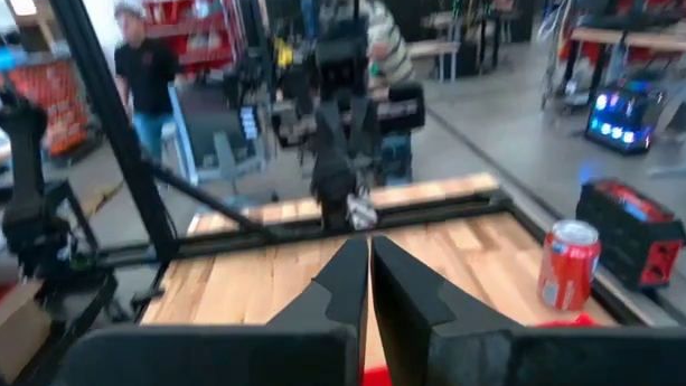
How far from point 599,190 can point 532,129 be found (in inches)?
79.90

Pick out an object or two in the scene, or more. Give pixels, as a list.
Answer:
- person [148, 79]

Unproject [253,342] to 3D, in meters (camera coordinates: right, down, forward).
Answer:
(-0.008, 0.014, 0.034)

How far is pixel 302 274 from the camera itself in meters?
0.678

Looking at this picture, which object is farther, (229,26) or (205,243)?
(229,26)

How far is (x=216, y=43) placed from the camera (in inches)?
171.86

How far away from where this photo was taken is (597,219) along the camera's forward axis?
1.975 meters

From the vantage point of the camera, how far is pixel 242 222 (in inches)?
29.03

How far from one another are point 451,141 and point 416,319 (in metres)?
3.859

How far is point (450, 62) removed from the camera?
217.39 inches

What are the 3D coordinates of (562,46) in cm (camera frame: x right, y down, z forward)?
(244.8, -163.6, 403.4)

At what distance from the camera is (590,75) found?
4140 mm

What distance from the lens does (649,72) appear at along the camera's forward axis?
3.278 meters

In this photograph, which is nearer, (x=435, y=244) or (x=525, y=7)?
(x=435, y=244)

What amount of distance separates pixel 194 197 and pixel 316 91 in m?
0.395

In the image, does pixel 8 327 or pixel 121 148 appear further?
pixel 8 327

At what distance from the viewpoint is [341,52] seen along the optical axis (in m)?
0.412

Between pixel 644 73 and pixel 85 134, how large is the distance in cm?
615.4
